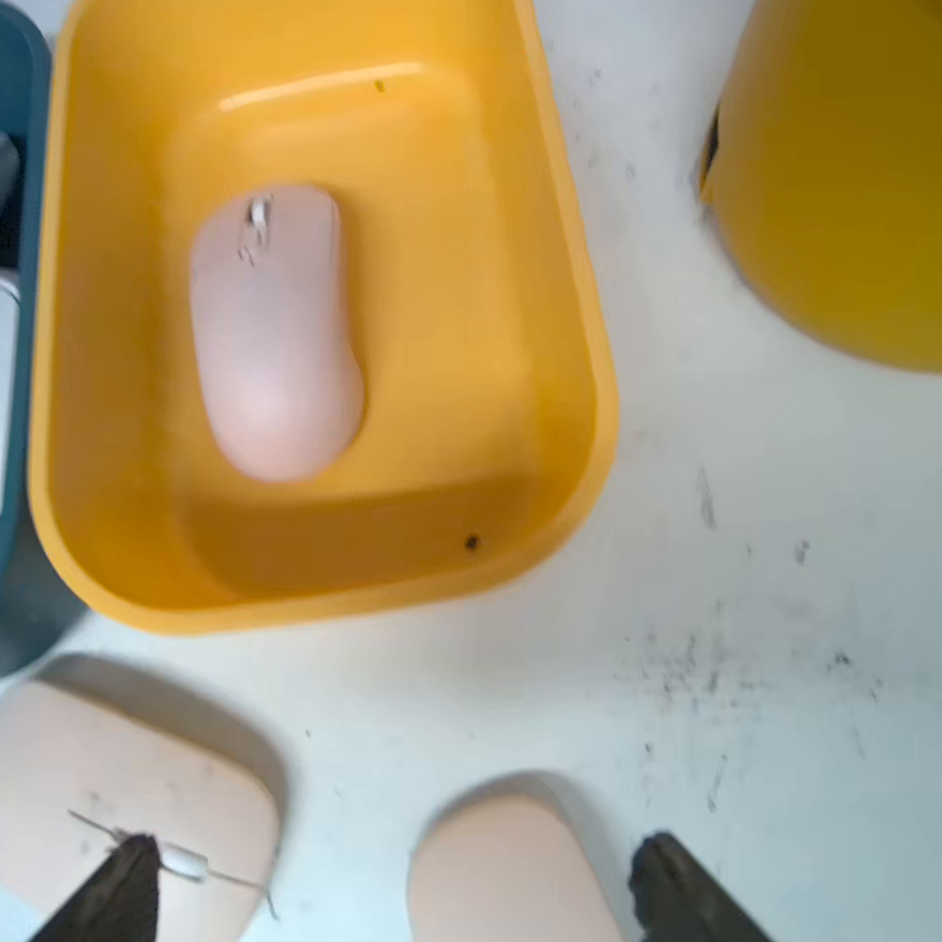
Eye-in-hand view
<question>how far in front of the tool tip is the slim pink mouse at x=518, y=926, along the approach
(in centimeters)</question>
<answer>4.9 centimeters</answer>
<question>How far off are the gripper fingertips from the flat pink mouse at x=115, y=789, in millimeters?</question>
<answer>135 millimeters</answer>
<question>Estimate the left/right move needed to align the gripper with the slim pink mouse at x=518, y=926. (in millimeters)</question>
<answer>33 millimeters right</answer>
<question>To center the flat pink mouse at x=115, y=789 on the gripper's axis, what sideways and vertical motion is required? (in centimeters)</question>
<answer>8.8 centimeters left, 7.1 centimeters down</answer>
